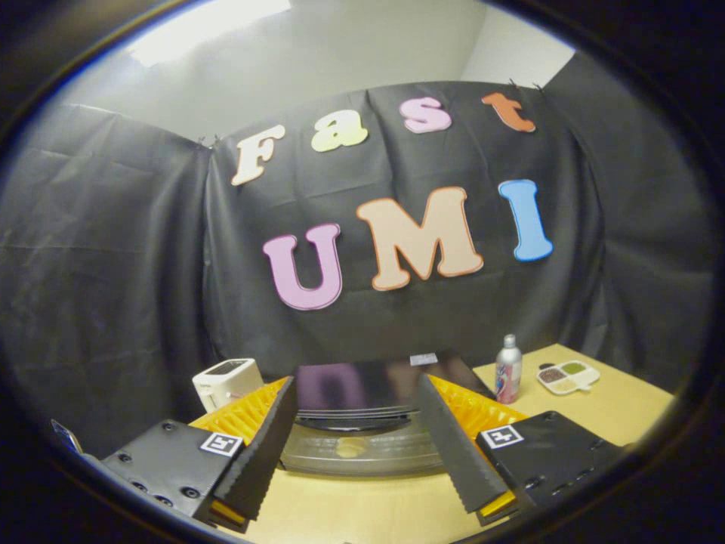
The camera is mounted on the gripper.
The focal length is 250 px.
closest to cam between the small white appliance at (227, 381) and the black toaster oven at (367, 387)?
the black toaster oven

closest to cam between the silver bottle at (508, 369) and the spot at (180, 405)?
the silver bottle at (508, 369)

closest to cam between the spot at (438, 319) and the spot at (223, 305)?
the spot at (438, 319)

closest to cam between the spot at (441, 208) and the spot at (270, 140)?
the spot at (441, 208)

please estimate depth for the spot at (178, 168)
roughly 81.7 centimetres

